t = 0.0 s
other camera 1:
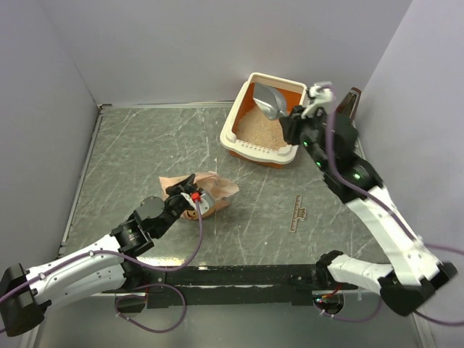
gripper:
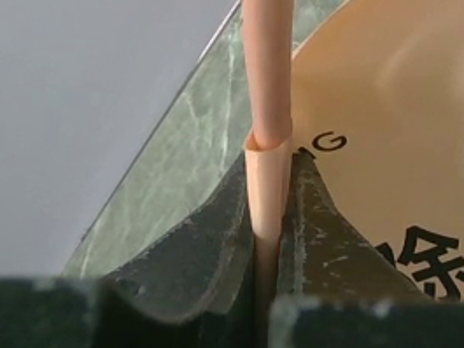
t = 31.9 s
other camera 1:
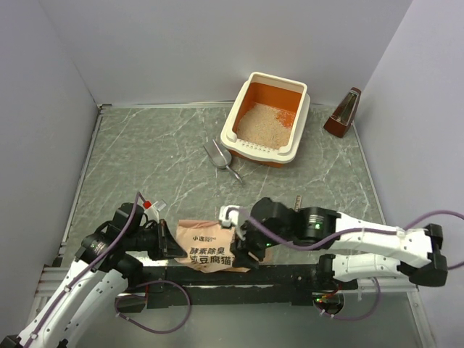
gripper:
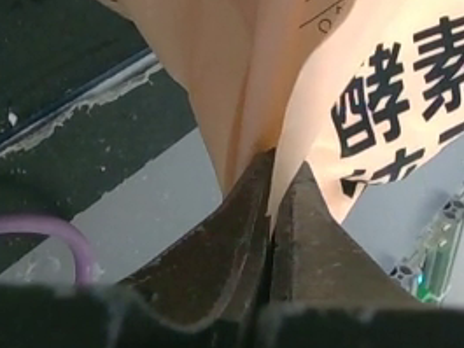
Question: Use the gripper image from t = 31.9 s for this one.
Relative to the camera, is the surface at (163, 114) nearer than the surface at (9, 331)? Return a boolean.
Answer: False

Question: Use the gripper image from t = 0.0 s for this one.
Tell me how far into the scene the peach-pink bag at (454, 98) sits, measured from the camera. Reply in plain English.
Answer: By my estimate, the peach-pink bag at (454, 98) is 14.6 centimeters from the camera.

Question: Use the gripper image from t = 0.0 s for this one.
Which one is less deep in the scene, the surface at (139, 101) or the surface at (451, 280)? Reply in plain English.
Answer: From the camera's viewpoint, the closer of the surface at (139, 101) and the surface at (451, 280) is the surface at (451, 280).

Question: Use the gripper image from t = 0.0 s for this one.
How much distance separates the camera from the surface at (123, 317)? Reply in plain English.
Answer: The depth of the surface at (123, 317) is 4.2 centimeters.

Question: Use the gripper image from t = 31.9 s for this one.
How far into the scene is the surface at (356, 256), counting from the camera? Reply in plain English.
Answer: From where the picture was taken, the surface at (356, 256) is about 8.9 centimeters away.

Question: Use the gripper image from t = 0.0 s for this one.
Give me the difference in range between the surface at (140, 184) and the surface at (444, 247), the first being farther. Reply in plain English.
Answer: Along the optical axis, the surface at (140, 184) is offset behind the surface at (444, 247) by 54.0 centimeters.

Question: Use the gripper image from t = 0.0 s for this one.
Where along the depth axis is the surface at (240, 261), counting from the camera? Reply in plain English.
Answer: Along the camera's viewing axis, the surface at (240, 261) is 8.9 centimeters out.

